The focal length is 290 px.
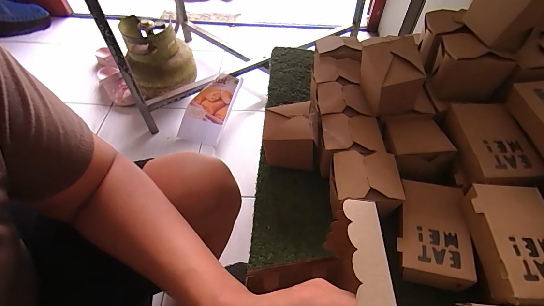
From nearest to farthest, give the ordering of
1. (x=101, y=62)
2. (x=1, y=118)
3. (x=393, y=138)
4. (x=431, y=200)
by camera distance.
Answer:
(x=1, y=118) → (x=431, y=200) → (x=393, y=138) → (x=101, y=62)

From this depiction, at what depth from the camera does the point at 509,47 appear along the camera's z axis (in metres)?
0.45

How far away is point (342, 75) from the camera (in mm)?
553

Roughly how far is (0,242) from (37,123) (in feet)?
0.33

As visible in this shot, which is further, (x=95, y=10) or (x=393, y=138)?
(x=95, y=10)

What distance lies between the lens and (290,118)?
0.47 meters

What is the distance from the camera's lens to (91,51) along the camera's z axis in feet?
5.83

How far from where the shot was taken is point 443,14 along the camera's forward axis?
53.8 cm

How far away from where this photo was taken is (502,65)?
44.3 cm

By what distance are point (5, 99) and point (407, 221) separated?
0.47 meters

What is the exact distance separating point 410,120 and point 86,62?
190.8 centimetres

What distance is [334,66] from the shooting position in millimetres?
572

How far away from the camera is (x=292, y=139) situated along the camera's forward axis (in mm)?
454

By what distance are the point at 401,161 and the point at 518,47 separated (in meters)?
0.25

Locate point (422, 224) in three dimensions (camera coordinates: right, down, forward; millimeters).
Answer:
(218, 103, 413)

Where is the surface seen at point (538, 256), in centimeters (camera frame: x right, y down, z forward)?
(31.3, 12.2, 32.8)

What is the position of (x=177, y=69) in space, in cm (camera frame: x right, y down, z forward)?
(-37.7, -33.4, 120.6)

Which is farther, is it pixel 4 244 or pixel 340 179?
pixel 340 179

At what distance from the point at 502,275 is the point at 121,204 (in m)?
0.44

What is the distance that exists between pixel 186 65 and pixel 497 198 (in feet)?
3.64

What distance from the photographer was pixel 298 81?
68.7cm

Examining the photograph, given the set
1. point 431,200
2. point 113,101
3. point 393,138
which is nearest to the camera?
point 431,200

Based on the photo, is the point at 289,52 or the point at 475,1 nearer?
the point at 475,1
